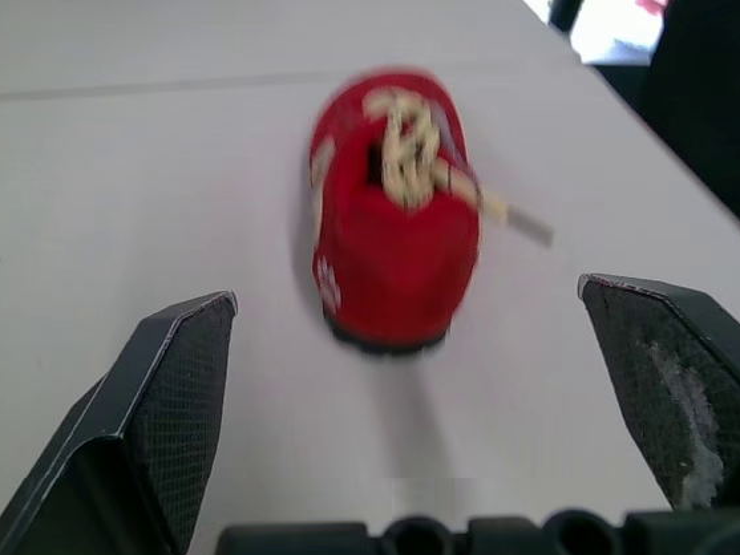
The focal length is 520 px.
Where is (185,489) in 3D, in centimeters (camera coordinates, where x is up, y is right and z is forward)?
(-2.9, -2.6, 7.0)

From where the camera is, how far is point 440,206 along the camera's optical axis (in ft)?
0.577

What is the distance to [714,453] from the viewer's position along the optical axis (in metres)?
0.067

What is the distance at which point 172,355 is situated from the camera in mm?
72

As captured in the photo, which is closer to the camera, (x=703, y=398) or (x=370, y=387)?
(x=703, y=398)

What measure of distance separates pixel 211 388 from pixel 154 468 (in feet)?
0.077

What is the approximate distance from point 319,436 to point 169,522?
0.105 metres

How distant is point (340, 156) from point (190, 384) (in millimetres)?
128

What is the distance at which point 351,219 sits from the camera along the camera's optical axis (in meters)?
0.174

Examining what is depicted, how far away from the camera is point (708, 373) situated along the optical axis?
68 mm

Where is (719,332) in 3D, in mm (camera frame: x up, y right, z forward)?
(-7, 47, 71)

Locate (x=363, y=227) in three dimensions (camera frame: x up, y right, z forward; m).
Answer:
(0.017, -0.003, 0.173)

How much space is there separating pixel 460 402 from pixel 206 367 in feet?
0.377

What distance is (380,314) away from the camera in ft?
0.604

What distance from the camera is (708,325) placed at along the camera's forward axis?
0.073 m

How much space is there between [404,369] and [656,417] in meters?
0.113

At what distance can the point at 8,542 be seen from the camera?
50mm

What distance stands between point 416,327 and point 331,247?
0.042m

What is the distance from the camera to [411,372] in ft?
0.609

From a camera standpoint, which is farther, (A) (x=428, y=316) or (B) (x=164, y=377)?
(A) (x=428, y=316)

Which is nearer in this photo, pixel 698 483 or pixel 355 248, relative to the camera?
pixel 698 483
